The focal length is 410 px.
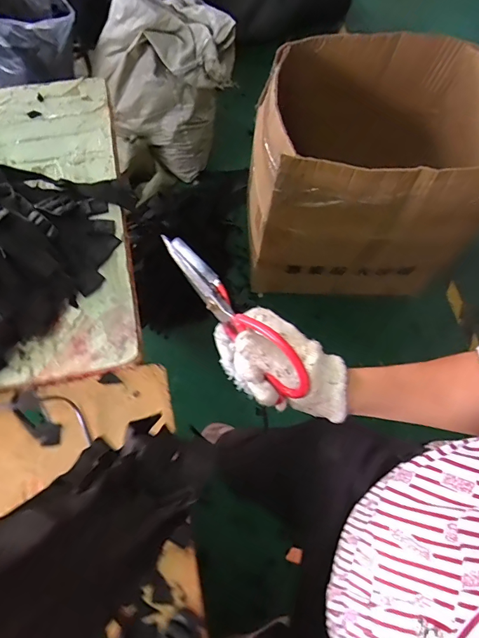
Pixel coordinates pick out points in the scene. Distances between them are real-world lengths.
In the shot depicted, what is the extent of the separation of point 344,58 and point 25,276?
89.5cm

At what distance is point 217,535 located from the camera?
1.113m

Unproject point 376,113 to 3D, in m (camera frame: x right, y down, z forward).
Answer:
(0.389, -0.588, 1.185)

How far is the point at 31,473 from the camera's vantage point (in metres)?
0.463

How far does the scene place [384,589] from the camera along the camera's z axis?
0.315 metres

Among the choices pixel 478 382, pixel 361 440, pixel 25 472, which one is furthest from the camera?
pixel 361 440

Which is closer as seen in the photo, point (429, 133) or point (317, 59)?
point (317, 59)

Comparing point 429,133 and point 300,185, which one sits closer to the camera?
point 300,185

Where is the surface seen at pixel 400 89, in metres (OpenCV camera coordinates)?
(0.413, -0.592, 1.068)

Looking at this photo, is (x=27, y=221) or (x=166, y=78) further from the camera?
(x=166, y=78)

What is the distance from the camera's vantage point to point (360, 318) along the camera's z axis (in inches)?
53.54

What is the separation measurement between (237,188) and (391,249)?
0.591 meters

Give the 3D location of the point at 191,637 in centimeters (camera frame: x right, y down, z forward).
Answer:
(-4.8, 31.6, 41.6)

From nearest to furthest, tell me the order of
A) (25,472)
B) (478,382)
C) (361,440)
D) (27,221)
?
(478,382) → (25,472) → (27,221) → (361,440)

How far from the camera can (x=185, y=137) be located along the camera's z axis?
4.325 feet

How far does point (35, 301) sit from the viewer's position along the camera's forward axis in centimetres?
48.2

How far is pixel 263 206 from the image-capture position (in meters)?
1.001

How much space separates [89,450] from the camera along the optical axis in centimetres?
35.5

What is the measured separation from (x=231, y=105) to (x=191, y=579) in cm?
155.6

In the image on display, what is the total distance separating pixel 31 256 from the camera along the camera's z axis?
0.478 m

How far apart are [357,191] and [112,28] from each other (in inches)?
32.24

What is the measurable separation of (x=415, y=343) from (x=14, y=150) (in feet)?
3.973

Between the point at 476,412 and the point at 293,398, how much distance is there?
0.173 m
